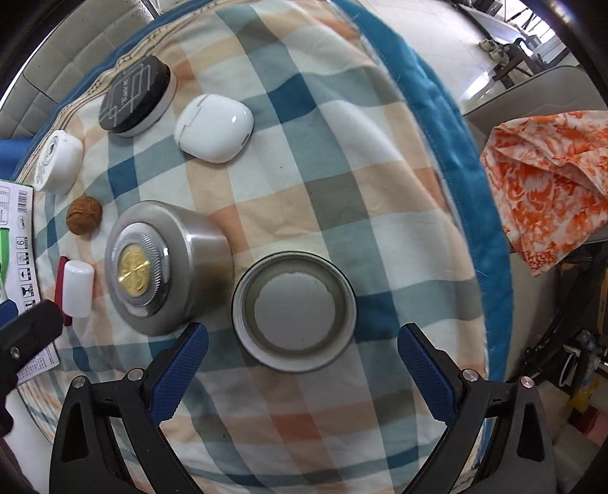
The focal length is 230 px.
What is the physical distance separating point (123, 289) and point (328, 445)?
169mm

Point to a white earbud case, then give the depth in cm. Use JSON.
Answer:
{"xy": [213, 128], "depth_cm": 12.1}

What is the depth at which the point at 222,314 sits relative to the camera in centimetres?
13.2

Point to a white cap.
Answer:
[77, 288]

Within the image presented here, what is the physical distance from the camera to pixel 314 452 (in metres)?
0.132

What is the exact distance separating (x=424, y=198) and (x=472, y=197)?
1.76 inches

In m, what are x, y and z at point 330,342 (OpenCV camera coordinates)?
(0.015, 0.046, 0.123)

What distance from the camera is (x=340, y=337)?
0.122m

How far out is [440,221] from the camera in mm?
116

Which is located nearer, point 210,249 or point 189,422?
point 210,249

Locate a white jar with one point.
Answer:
[57,160]

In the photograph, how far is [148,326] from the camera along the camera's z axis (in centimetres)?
10.2

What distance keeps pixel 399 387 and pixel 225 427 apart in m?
0.129

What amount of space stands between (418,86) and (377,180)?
3.38 inches

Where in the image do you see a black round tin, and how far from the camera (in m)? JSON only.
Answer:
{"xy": [134, 95], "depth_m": 0.114}

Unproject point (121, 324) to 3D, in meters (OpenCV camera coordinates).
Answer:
(-0.142, 0.052, 0.137)

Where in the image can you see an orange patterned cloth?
(547, 182)

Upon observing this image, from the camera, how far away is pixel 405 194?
0.115 meters

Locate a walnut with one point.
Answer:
(83, 220)

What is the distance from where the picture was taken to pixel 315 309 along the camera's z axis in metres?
0.125

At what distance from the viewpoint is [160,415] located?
5.9 cm
